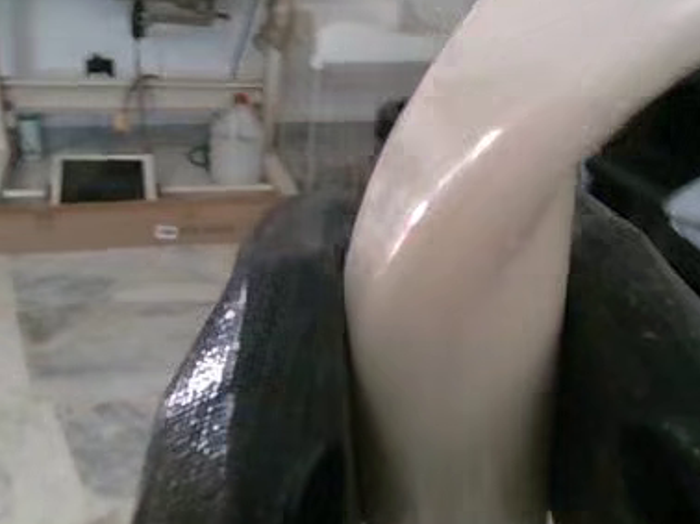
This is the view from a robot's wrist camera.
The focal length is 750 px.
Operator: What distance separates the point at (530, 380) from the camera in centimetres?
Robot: approx. 6.7 cm
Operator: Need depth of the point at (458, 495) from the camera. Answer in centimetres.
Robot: approx. 7.3 cm
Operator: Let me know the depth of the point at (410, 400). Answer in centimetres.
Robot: approx. 6.7 cm
